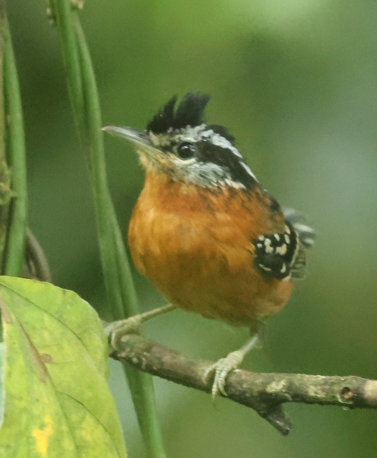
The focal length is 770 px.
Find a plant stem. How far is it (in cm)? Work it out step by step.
Location: (104, 208)
Edge pixels: (62, 0), (155, 455)
Size in the image = √((155 − 62)² + (455 − 0)²) = 464 px
Real size ≈ 10.1 cm
Depth = focal length × real size / size in the image = 770 × 10.1 / 464 = 16.8 cm
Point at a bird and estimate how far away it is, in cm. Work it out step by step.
Location: (210, 227)
Edge pixels: (164, 106), (256, 342)
Size in the image = √((256 − 164)² + (342 − 106)²) = 253 px
Real size ≈ 5.6 cm
Depth = focal length × real size / size in the image = 770 × 5.6 / 253 = 17.0 cm
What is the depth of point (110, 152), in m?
0.174
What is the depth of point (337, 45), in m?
0.171
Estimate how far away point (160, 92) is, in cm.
17.3
